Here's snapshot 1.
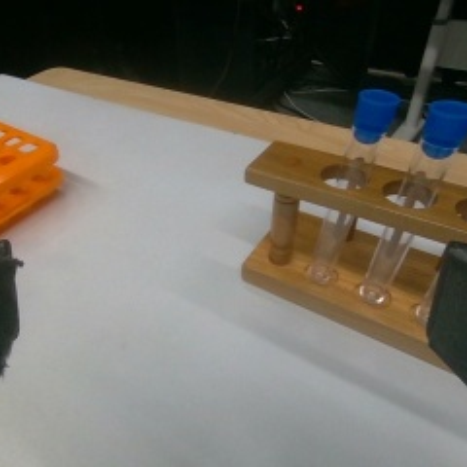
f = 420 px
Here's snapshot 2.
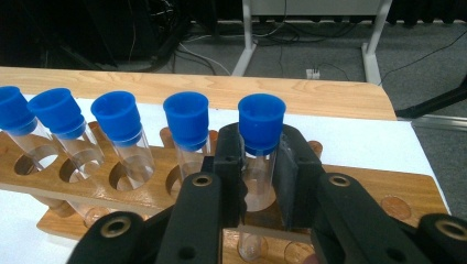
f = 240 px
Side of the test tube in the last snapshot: left.
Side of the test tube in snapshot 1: right.
